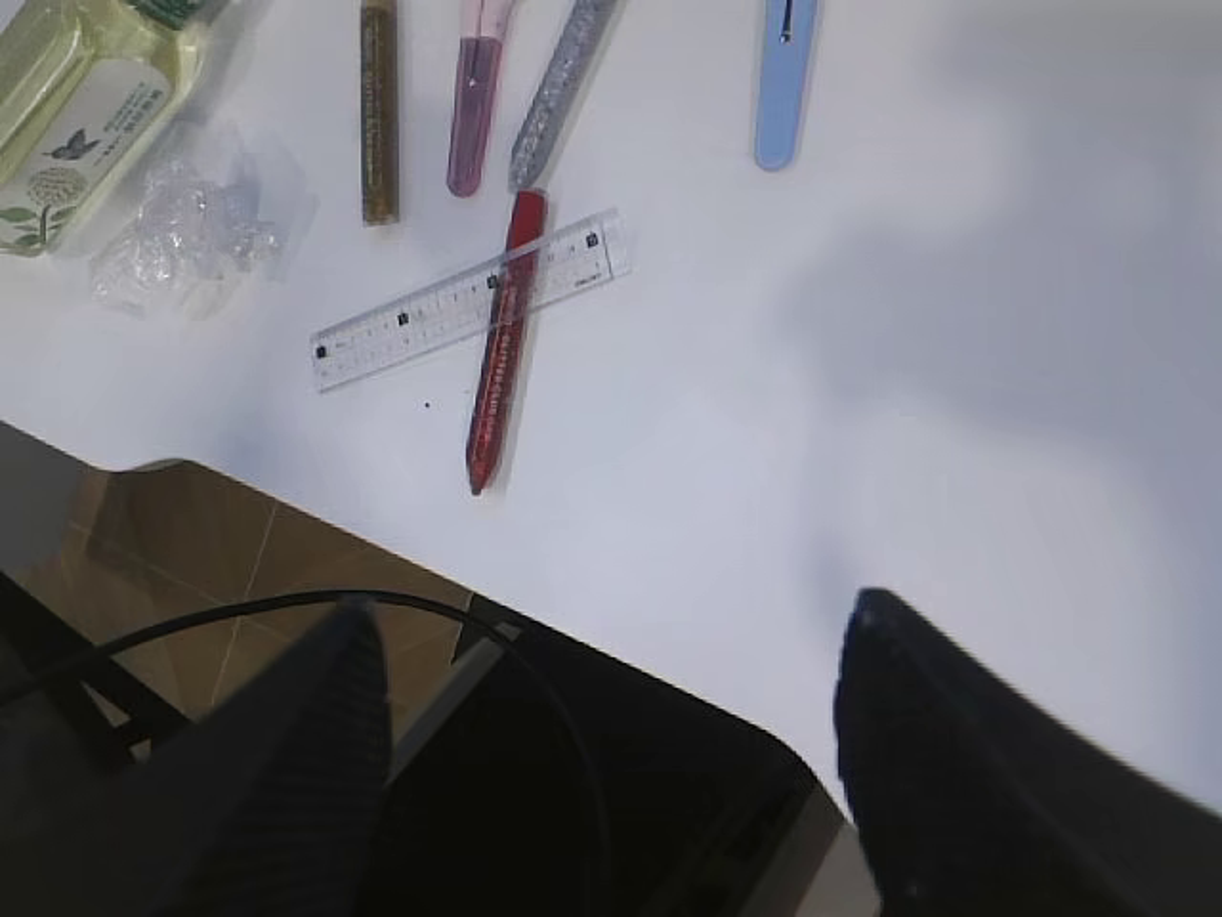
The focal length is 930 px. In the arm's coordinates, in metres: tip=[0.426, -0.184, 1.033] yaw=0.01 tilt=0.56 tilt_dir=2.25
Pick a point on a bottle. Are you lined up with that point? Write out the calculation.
Bottle: at (96, 71)
Where the gripper would land: (834, 492)
Offset right in the picture ~ -0.335 m
Offset up in the picture ~ 0.192 m
Picture right, in the arm's axes = (cos(yaw), sin(yaw)) = (cos(0.01), sin(0.01)) = (1.000, 0.010)
Picture up, in the arm's axes = (-sin(yaw), cos(yaw)) = (-0.010, 1.000)
Move = offset right * picture right + offset up * picture up = -0.335 * (1.000, 0.010) + 0.192 * (-0.010, 1.000) = (-0.337, 0.189) m
New position = tip + move = (0.426, -0.184) + (-0.337, 0.189) = (0.089, 0.005) m
Length of the move = sqrt((-0.337)**2 + 0.189**2) = 0.386 m
Lined up (within 0.02 m)? 0.386 >= 0.02, so no
